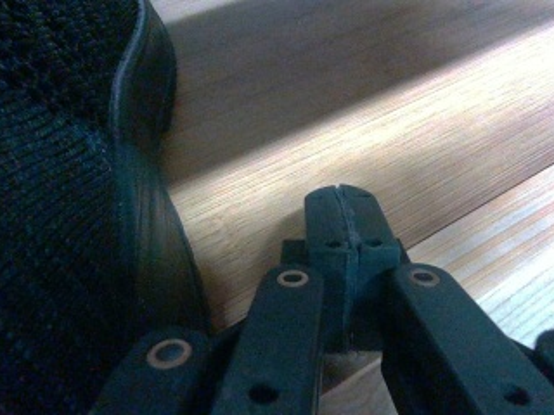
What's the distance between point (523, 140) and point (515, 306)?
a. 0.063 m
b. 0.089 m
c. 0.045 m
d. 0.125 m
Answer: a
So which is further, point (186, 89) or point (535, 242)?
a. point (535, 242)
b. point (186, 89)
Answer: b
What's the camera's distance to point (293, 277)?
a. 0.073 m
b. 0.142 m
Answer: a
Find which of point (515, 306) and point (523, 140) lies farther from the camera.
a. point (523, 140)
b. point (515, 306)
Answer: a
is point (296, 234) behind point (534, 52) depth-wise
a. No
b. Yes
Answer: a
What is the true 3D distance from point (186, 89) to point (296, 234)?
a. 0.021 m
b. 0.042 m
c. 0.170 m
d. 0.084 m
Answer: d
Estimate the distance that separates point (535, 242) and point (293, 277).
a. 0.045 m
b. 0.083 m
Answer: b
